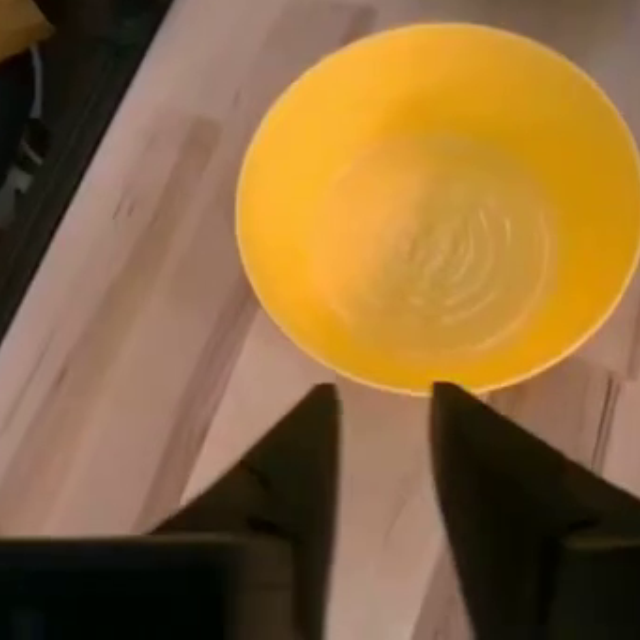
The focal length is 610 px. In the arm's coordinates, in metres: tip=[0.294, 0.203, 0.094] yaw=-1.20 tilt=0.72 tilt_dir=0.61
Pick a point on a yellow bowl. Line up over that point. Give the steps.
Yellow bowl: pixel (443, 192)
Where the gripper would land: (428, 458)
Error right in the picture ~ 0.010 m
Error up in the picture ~ 0.095 m
Picture right, in the arm's axes = (cos(yaw), sin(yaw)) = (cos(-1.20), sin(-1.20)) = (0.362, -0.932)
Picture up, in the arm's axes = (-sin(yaw), cos(yaw)) = (0.932, 0.362)
Move = error right * picture right + error up * picture up = 0.010 * (0.362, -0.932) + 0.095 * (0.932, 0.362) = (0.092, 0.025) m
Goal = tip + move = (0.294, 0.203) + (0.092, 0.025) = (0.386, 0.228) m
Length of the move = sqrt(0.092**2 + 0.025**2) = 0.095 m
Lined up to begin with (within 0.02 m)? 0.095 >= 0.02, so no
